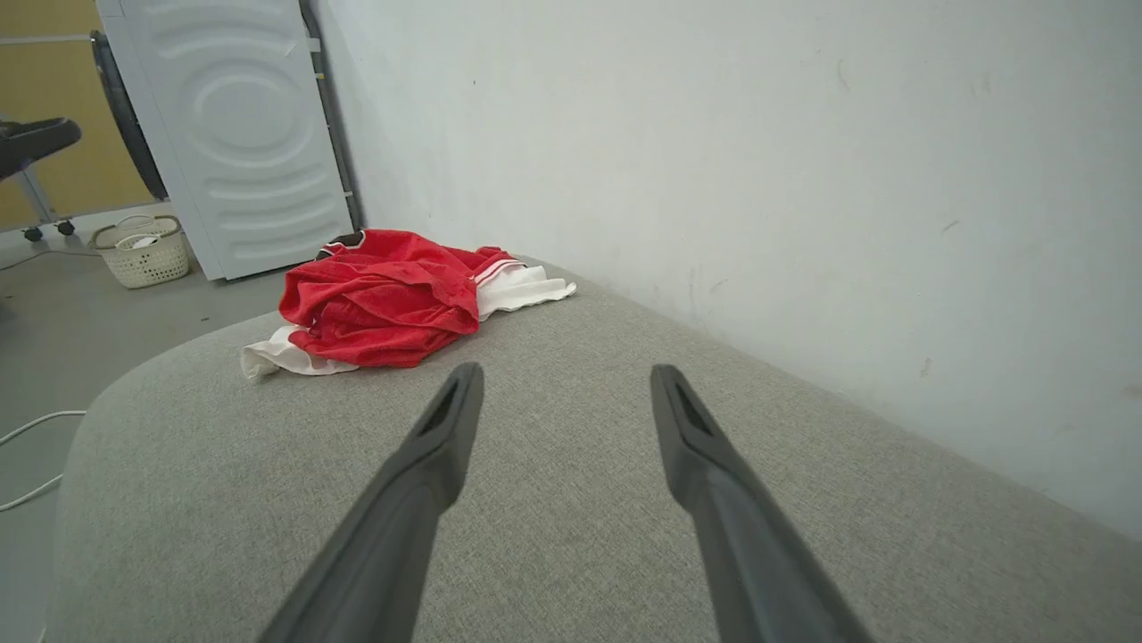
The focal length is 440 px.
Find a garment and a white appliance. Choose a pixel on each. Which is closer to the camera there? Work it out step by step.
Garment: pixel (384, 304), depth ≈ 37.1 cm
White appliance: pixel (241, 133), depth ≈ 133.5 cm
Comparison: 37.1 < 133.5
Closer to the camera: garment
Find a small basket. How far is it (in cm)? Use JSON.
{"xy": [144, 251], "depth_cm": 148.5}
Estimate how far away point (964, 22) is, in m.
0.301
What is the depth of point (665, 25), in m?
0.490
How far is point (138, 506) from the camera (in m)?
0.260
